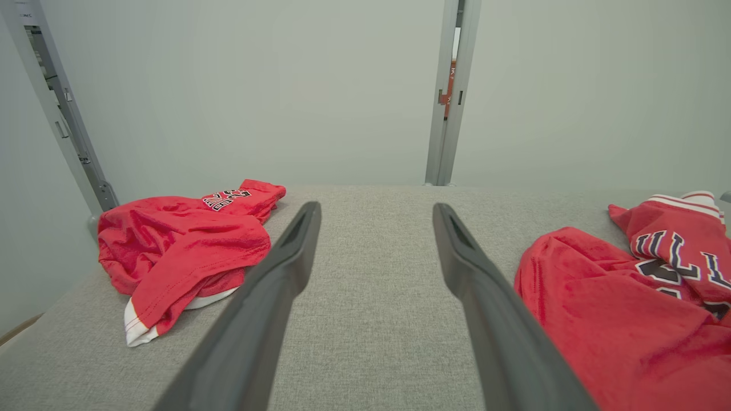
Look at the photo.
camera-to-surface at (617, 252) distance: 29.7 centimeters
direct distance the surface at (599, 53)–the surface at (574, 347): 76.5 centimeters
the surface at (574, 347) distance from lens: 21.1 centimeters
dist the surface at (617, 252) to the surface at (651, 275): 4.8 centimeters
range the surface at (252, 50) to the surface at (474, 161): 64.7 centimeters
